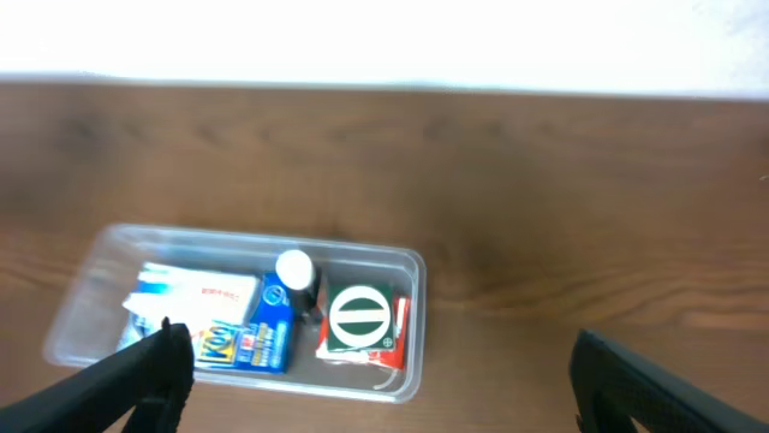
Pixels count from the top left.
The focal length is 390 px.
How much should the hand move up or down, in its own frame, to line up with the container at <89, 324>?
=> 18.1 centimeters down
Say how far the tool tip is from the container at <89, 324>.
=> roughly 40.5 centimeters
